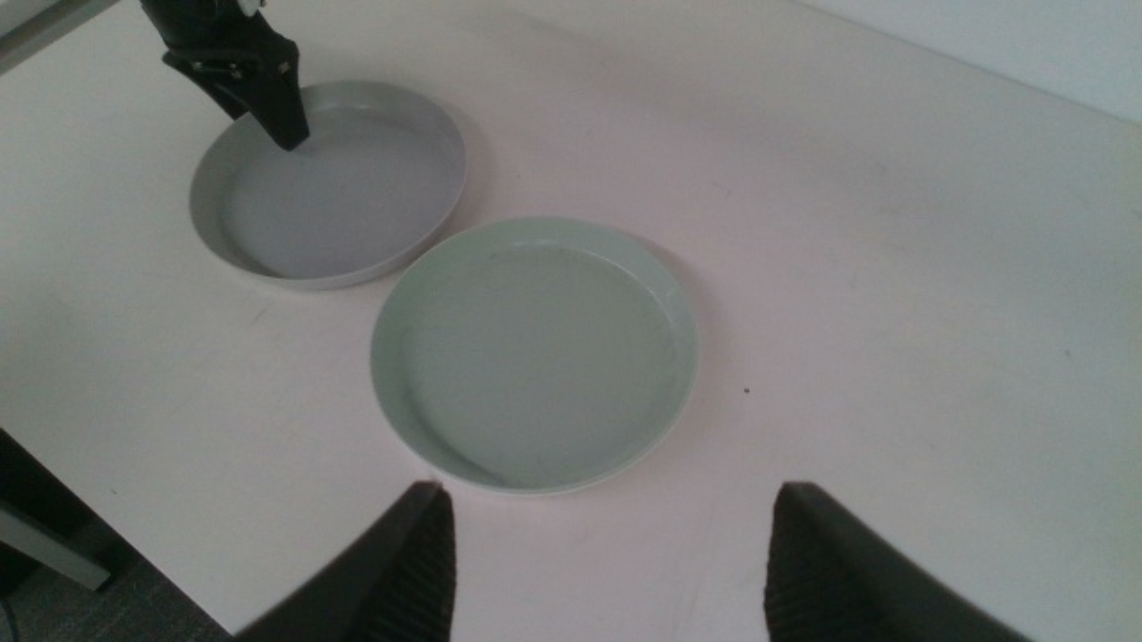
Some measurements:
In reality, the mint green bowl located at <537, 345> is 18.2 cm wide.
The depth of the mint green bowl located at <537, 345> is 46.8 cm.
